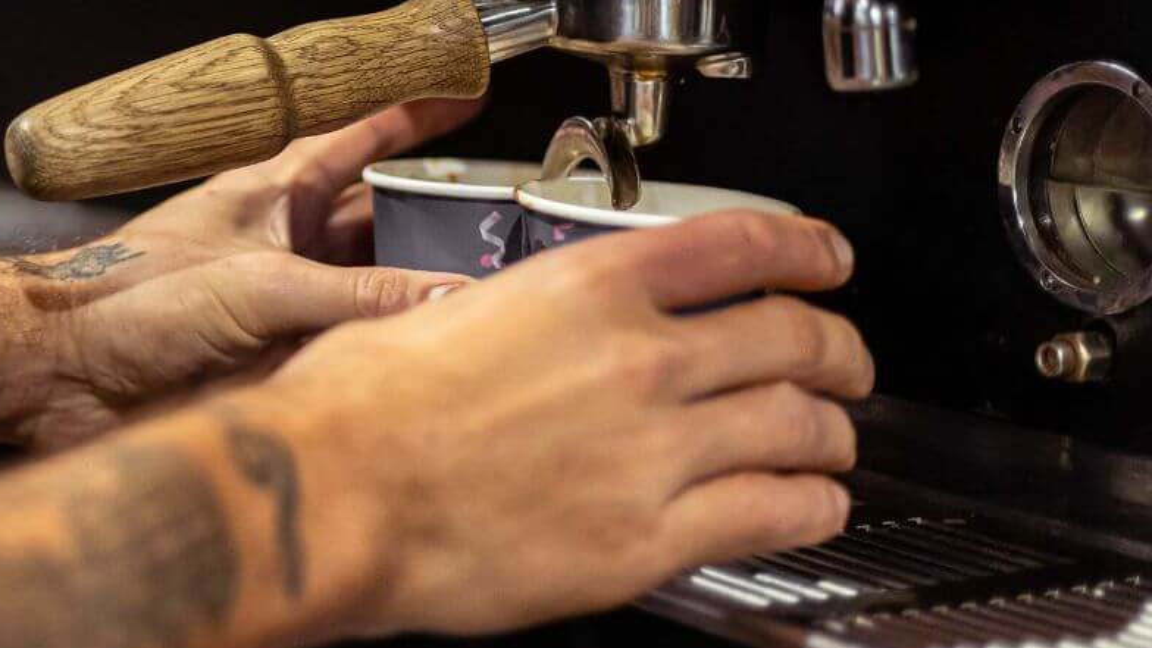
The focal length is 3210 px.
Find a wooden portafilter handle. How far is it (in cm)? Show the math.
Position in the image: (247, 97)
Opposite edges: (8, 163), (484, 30)
Apparent size = sqrt((484 - 8)^2 + (163 - 30)^2) = 494 px
Real size: about 13.1 cm
Distance from the camera = focal length * real size / apparent size = 3210 * 13.1 / 494 = 85.1 cm
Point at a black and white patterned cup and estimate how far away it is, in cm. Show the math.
Position in the image: (600, 218)
Opposite edges: (523, 215), (794, 207)
Apparent size = sqrt((794 - 523)^2 + (215 - 207)^2) = 271 px
Real size: about 7.2 cm
Distance from the camera = focal length * real size / apparent size = 3210 * 7.2 / 271 = 85.3 cm
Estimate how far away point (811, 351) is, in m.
0.791
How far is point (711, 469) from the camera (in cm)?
77.4
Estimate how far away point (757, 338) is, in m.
0.781
